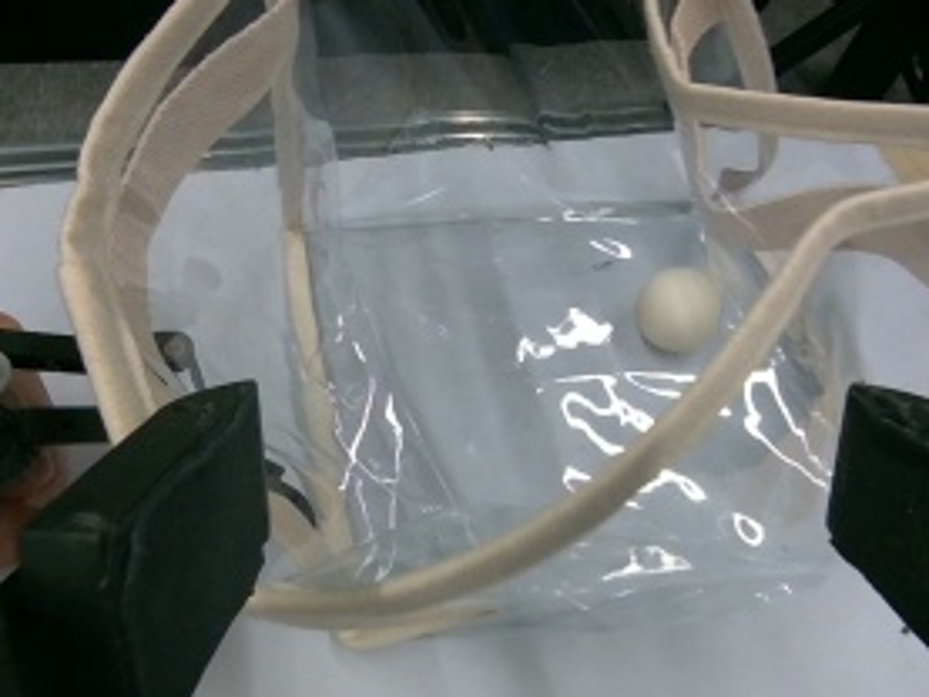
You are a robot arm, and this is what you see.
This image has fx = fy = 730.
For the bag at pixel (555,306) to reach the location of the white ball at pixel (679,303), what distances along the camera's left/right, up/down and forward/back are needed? Right: 6.4 cm; up: 0.3 cm; forward: 0.9 cm
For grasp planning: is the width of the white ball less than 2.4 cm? Nope
